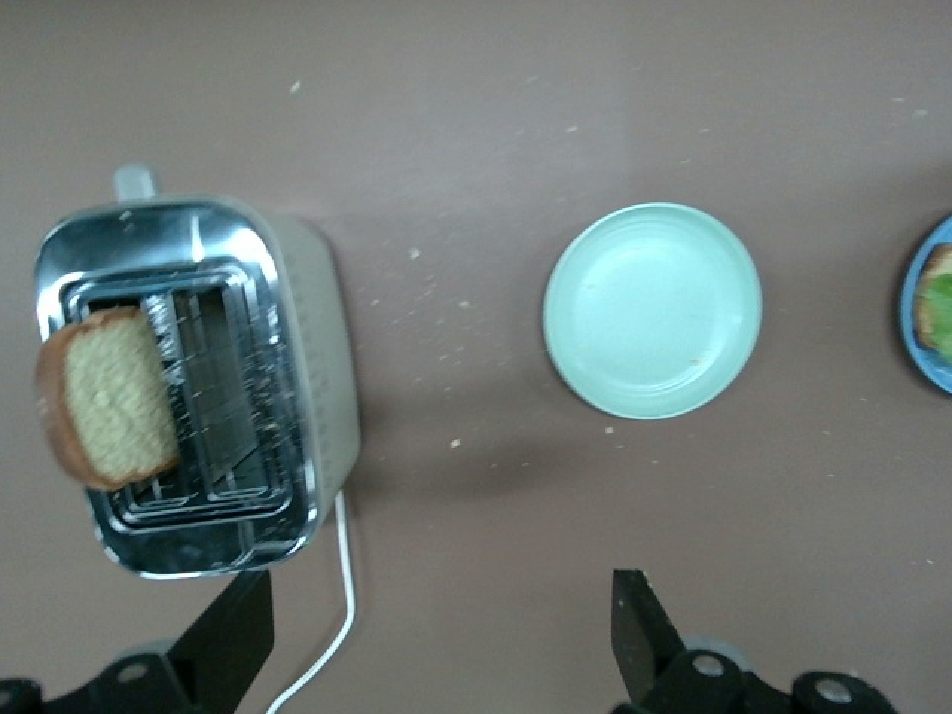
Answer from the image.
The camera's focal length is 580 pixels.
object width the slice near [100, 387] (centimeters): 7.1
viewer distance to the slice near [100, 387] (centimeters): 33.6
the slice near [100, 387] measured length (centimeters): 10.1
